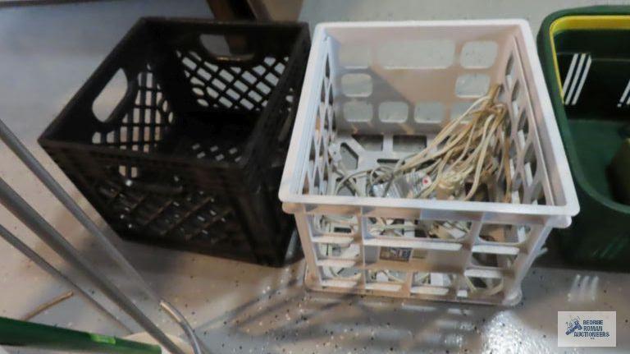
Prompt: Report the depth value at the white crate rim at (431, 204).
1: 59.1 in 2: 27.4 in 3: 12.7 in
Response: 2

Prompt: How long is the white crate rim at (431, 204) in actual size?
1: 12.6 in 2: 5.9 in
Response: 1

